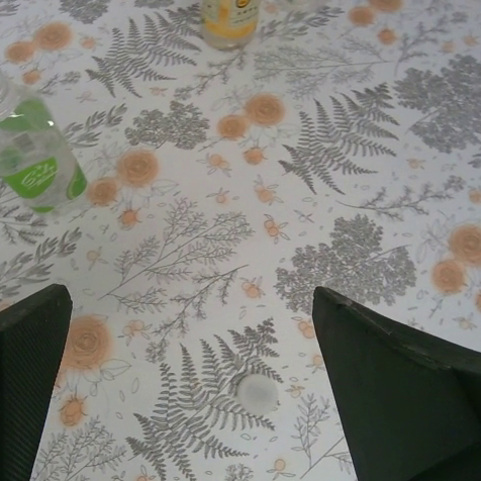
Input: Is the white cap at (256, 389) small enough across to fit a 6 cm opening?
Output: yes
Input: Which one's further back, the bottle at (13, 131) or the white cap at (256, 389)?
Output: the white cap
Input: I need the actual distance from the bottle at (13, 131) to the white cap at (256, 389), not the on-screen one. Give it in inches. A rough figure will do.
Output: 11 in
